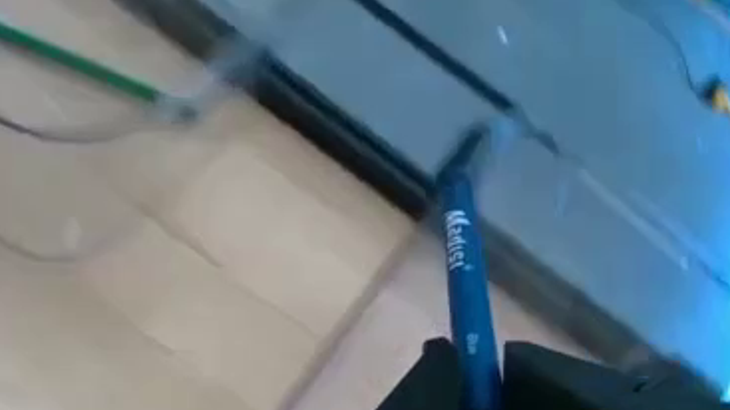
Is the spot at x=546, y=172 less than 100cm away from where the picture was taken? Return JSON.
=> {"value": true}
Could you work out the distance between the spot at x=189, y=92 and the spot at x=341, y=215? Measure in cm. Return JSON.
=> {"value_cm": 10.7}
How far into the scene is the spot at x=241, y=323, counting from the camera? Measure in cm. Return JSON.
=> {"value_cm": 31.5}
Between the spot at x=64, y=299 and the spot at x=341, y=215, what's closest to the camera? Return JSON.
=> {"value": "spot at x=64, y=299"}
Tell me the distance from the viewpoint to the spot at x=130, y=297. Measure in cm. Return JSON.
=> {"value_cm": 30.3}
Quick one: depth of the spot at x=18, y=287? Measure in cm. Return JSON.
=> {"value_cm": 28.8}
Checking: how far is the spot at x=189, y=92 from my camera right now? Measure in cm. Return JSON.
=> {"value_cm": 37.6}
